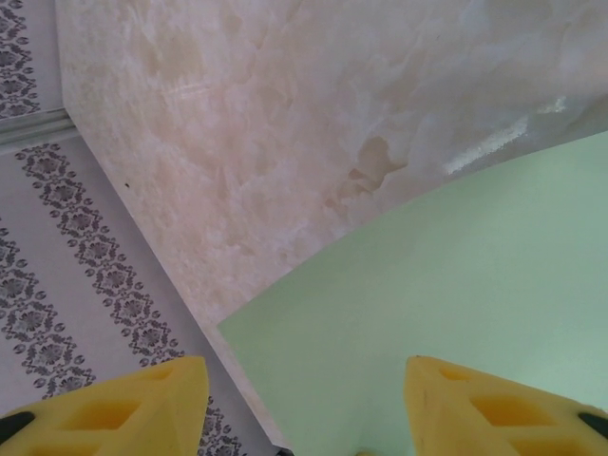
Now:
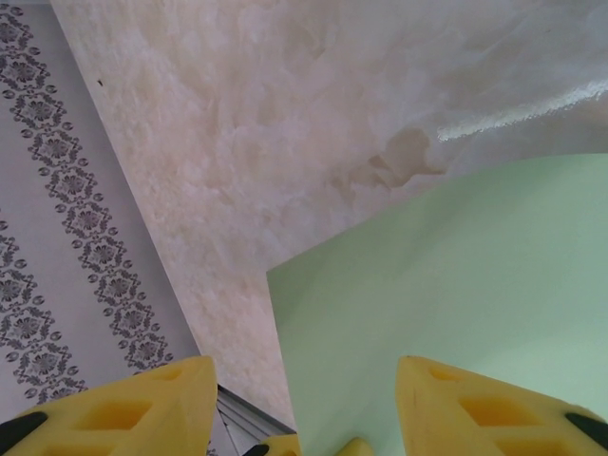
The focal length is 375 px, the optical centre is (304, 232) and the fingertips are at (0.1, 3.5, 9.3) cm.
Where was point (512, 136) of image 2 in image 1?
[443, 118]
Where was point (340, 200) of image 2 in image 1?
[337, 217]
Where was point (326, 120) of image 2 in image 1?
[308, 153]
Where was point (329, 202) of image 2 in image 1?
[329, 222]
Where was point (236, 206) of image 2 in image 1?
[256, 254]
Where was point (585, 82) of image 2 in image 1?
[477, 64]
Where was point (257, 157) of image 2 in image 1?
[263, 203]
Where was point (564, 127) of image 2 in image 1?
[476, 100]
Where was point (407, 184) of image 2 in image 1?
[382, 184]
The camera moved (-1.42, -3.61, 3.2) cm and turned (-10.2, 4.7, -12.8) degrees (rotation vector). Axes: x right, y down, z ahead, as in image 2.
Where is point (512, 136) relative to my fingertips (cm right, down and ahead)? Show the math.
Match in image 1: (443, 118)
Lens distortion: small
Without the rotation = (443, 118) rotated by (10.2, -4.7, 12.8) degrees = (447, 78)
Shift in x = 447 - 512 = -65 px
Pixels from centre = 447 - 304 = 143 px
Depth = (focal length * move right - pixels from centre * move ahead) / shift = (375 * (-1.42) - 143 * 3.2) / (-65) = (-532.5 - 457.6) / (-65) = -990.1 / (-65) = 15.2 cm
Right of the camera = (x - centre x) * depth / focal length = (512 - 304) * 15.2 / 375 = 8.4 cm
Down from the camera = (y - centre y) * depth / focal length = (136 - 232) * 15.2 / 375 = -3.9 cm
Offset = (right, down, depth) - fingertips = (8.4, -3.9, 15.2) - (0.1, 3.5, 9.3) = (8.3, -7.4, 5.9) cm
Between the fingers? no
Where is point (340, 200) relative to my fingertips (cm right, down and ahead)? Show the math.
Match in image 1: (337, 217)
Lens distortion: small
Without the rotation = (337, 217) rotated by (10.2, -4.7, 12.8) degrees = (317, 154)
Shift in y = 154 - 200 = -46 px
Pixels from centre = 154 - 232 = -78 px
Depth = (focal length * move down - pixels from centre * move ahead) / shift = (375 * (-3.61) - (-78) * 3.2) / (-46) = (-1353.75 - (-249.6)) / (-46) = -1104.15 / (-46) = 24.0 cm
Right of the camera = (x - centre x) * depth / focal length = (340 - 304) * 24.0 / 375 = 2.3 cm
Down from the camera = (y - centre y) * depth / focal length = (200 - 232) * 24.0 / 375 = -2.0 cm
Offset = (right, down, depth) - fingertips = (2.3, -2.0, 24.0) - (0.1, 3.5, 9.3) = (2.2, -5.5, 14.7) cm
Between the fingers? no
